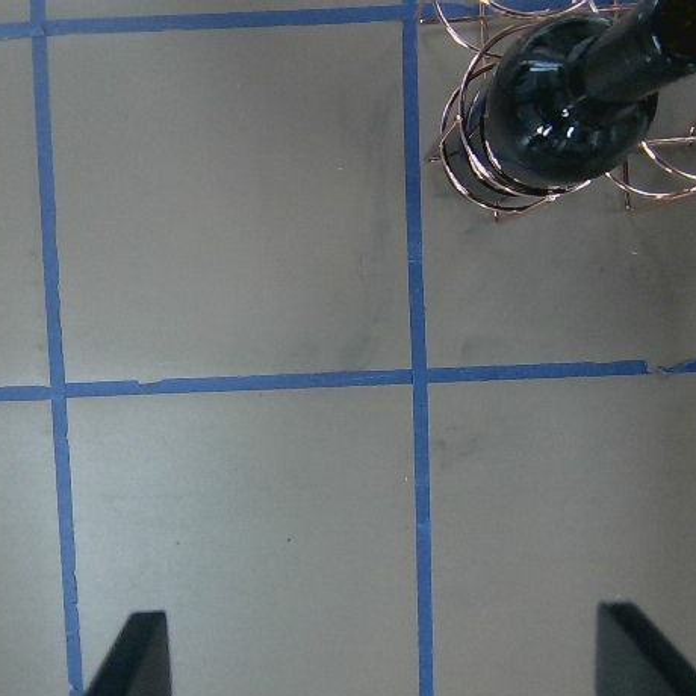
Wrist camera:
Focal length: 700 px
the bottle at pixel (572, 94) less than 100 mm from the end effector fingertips No.
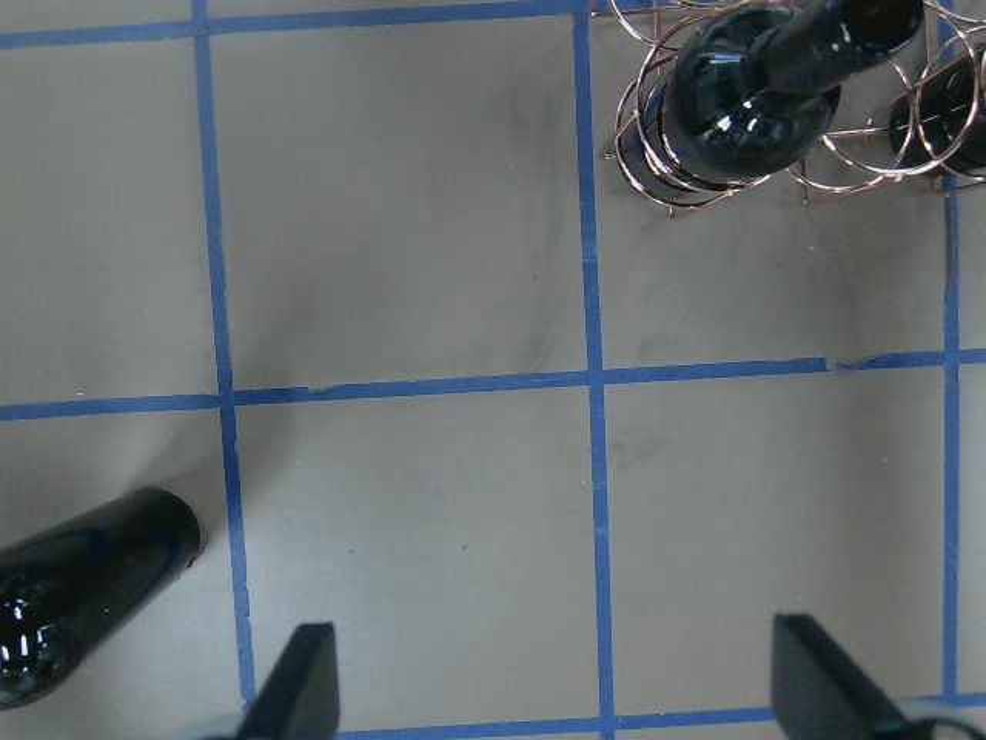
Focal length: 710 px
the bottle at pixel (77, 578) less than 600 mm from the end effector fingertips Yes.
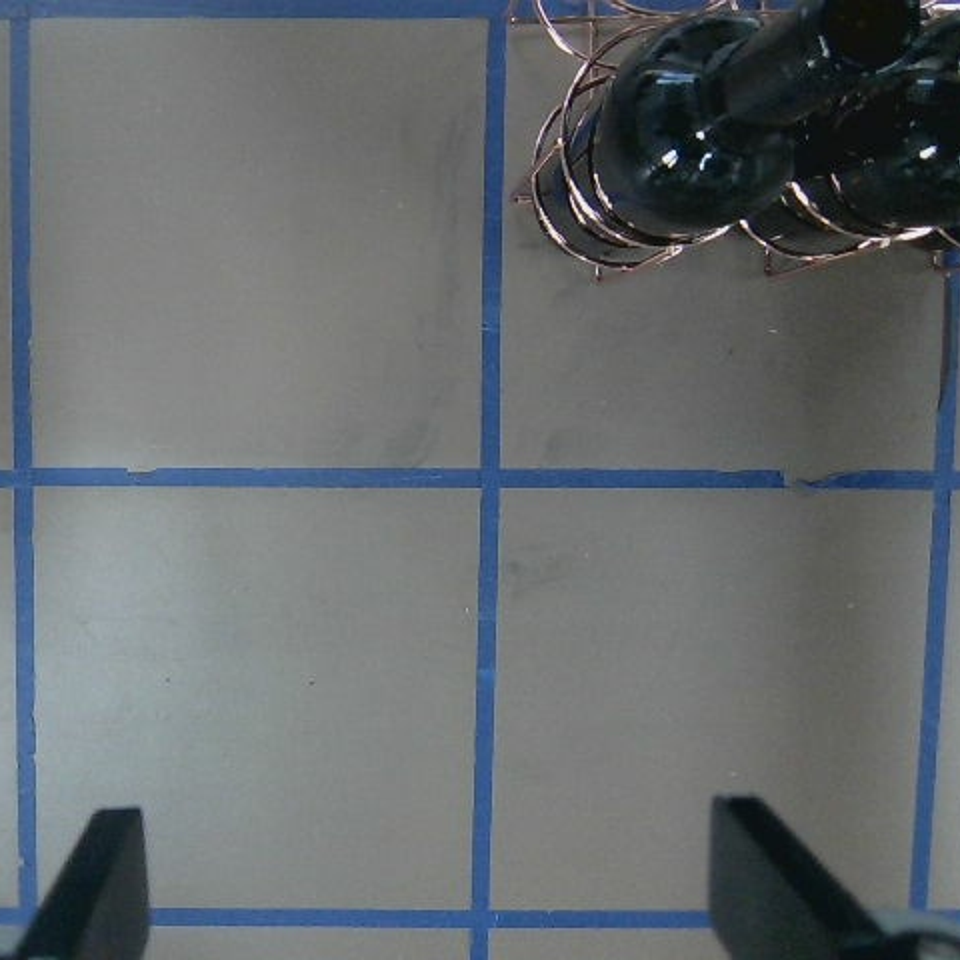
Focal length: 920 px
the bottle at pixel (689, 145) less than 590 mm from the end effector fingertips Yes.
